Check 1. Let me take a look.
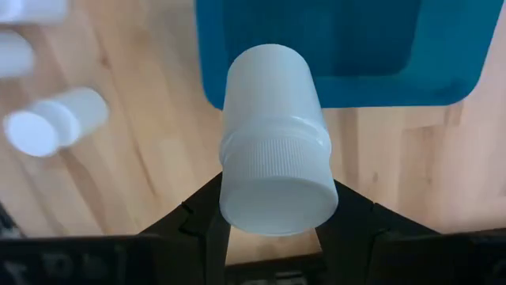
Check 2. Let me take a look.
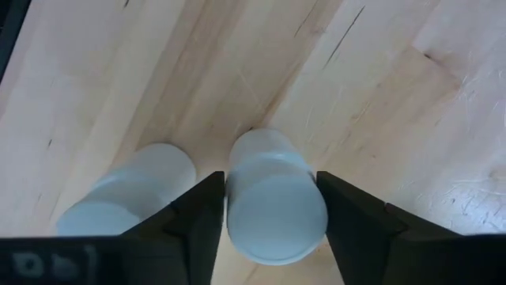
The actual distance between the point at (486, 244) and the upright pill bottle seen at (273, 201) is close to 5.5 cm.
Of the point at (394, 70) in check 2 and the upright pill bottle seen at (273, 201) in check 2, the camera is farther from the point at (394, 70) in check 2.
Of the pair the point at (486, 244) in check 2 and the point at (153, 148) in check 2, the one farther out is the point at (153, 148) in check 2.
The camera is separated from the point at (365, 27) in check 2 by 14.1 cm.
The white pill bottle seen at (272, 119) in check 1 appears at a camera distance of 8.1 cm.
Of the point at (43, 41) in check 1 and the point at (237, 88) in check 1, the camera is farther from the point at (43, 41) in check 1.
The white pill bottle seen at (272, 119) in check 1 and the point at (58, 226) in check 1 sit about 34.8 cm from each other.
